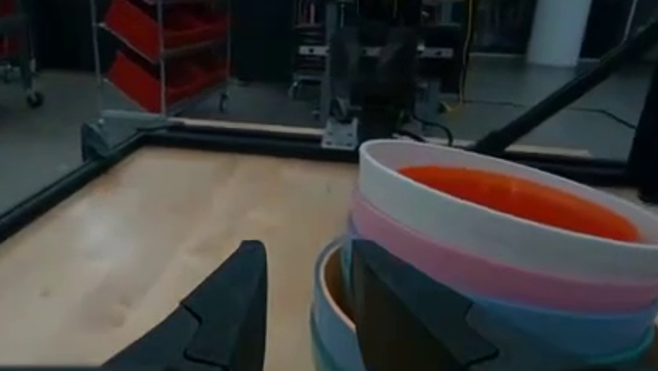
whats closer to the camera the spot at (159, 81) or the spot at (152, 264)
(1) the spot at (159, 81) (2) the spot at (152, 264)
2
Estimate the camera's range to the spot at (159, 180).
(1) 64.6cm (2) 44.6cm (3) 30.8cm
1
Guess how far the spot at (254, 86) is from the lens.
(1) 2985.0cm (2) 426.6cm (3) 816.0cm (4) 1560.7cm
2
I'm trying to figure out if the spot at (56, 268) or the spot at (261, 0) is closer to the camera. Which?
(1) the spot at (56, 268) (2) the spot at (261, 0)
1
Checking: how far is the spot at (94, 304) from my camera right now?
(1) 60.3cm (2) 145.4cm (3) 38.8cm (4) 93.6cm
3
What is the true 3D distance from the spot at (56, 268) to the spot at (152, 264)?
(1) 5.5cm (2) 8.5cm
2
